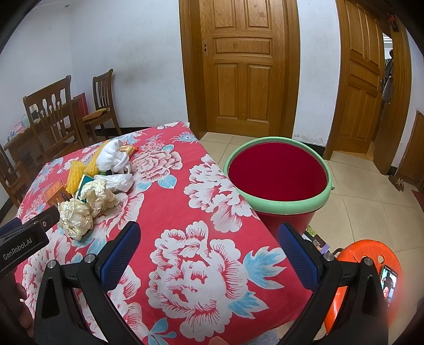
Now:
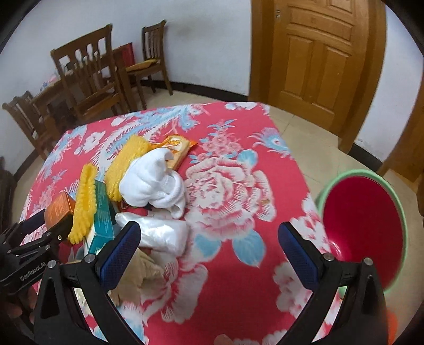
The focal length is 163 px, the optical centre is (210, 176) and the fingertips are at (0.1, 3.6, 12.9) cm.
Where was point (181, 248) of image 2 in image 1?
[129, 186]
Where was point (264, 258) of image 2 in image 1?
[176, 184]
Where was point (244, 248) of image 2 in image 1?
[164, 182]
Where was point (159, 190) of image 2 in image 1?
[116, 158]
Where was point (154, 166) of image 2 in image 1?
[113, 145]
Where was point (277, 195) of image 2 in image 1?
[185, 158]
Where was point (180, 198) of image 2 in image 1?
[127, 161]
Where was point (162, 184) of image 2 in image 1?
[117, 154]
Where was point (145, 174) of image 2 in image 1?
[109, 149]
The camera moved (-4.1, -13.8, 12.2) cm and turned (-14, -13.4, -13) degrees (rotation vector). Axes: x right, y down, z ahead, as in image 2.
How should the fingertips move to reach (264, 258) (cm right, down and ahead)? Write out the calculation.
Match in image 1: (176, 184)
Lens distortion: too large to triangulate
Depth ≈ 14.0 cm
Right of the camera ≈ 5.3 cm
Down from the camera ≈ 8.1 cm
From the fingertips = (right, down, depth) − fingertips = (5.3, 8.1, 14.0) − (0.1, 3.6, 12.9) = (5.2, 4.5, 1.1) cm
Is that point where the fingertips would close? no
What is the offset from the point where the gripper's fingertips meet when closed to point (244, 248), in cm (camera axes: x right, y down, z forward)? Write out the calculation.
Match in image 1: (164, 182)
Lens distortion: small
With the camera's turn undone = (164, 182) rotated by (14, 13.4, 13) degrees = (207, 136)
Parallax in y = 136 − 248 = -112 px
Pixels from centre = 136 − 176 = -40 px
Depth = (focal length × move down − pixels from centre × move ahead) ÷ parallax = (163 × (-13.8) − (-40) × 12.2) ÷ (-112) = (-2249.4 − (-488)) ÷ (-112) = -1761.4 ÷ (-112) = 15.7 cm
Right of the camera ≈ 3.5 cm
Down from the camera ≈ 7.6 cm
From the fingertips = (right, down, depth) − fingertips = (3.5, 7.6, 15.7) − (0.1, 3.6, 12.9) = (3.4, 4.0, 2.8) cm
Is that point where the fingertips would close? no
